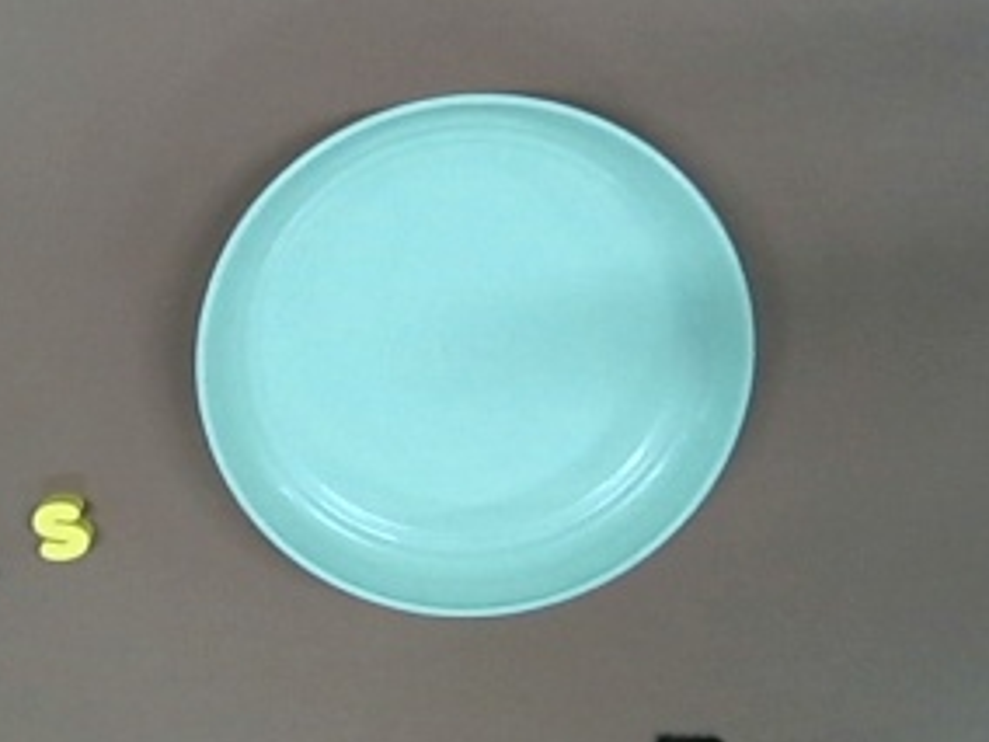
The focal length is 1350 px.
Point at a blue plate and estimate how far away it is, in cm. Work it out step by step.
Pixel: (475, 346)
Edge pixels: (200, 355), (750, 355)
Size in the image = 750 - 200 = 550 px
Real size ≈ 19.5 cm
Distance from the camera = focal length * real size / size in the image = 1350 * 19.5 / 550 = 47.9 cm
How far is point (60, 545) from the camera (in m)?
0.515
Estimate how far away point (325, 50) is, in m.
0.466
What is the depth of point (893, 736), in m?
0.555
